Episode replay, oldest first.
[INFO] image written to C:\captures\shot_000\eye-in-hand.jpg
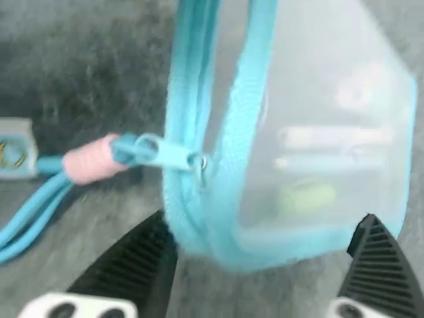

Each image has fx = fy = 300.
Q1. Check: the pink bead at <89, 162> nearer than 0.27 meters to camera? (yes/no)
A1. Yes.

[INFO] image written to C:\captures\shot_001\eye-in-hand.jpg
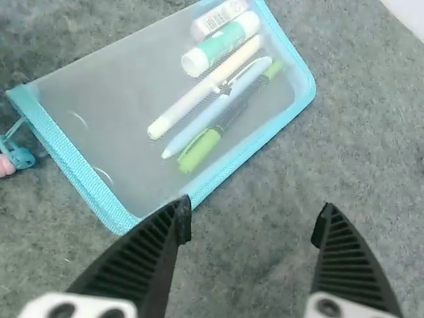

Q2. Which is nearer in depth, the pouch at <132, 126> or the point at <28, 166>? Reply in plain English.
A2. The point at <28, 166>, I think.

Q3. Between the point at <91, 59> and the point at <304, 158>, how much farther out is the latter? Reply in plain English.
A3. 0.051 meters farther.

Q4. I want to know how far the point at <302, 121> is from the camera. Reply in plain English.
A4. 0.281 meters or so.

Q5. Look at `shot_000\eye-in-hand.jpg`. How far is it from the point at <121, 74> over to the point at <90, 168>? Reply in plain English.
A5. approx 0.062 meters

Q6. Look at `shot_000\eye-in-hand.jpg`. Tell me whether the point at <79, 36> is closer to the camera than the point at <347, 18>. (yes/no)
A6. Yes.

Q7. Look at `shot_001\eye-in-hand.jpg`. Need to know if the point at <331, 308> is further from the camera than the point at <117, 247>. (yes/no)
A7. No.

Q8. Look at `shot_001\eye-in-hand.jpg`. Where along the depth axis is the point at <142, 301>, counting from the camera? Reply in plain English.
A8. Close to 0.078 meters.

